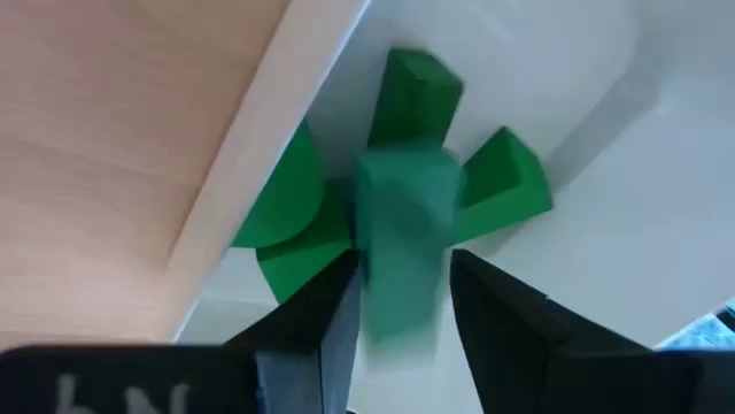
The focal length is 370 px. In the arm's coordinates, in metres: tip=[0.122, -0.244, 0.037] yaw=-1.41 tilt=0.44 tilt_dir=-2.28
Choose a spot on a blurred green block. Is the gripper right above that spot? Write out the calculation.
Blurred green block: pixel (401, 242)
Spot straight below the gripper: (403, 267)
Offset right in the image: about -0.002 m
Offset up in the image: about 0.012 m
Image right, in the arm's axes = (cos(yaw), sin(yaw)) = (cos(-1.41), sin(-1.41)) = (0.160, -0.987)
Image up, in the arm's axes = (-sin(yaw), cos(yaw)) = (0.987, 0.160)
Move = offset right * image right + offset up * image up = -0.002 * (0.160, -0.987) + 0.012 * (0.987, 0.160) = (0.012, 0.004) m
Goal = tip + move = (0.122, -0.244) + (0.012, 0.004) = (0.134, -0.240) m
Length of the move = sqrt(0.012^2 + 0.004^2) = 0.013 m
Lined up (within 0.02 m)? 0.013 < 0.02, so yes
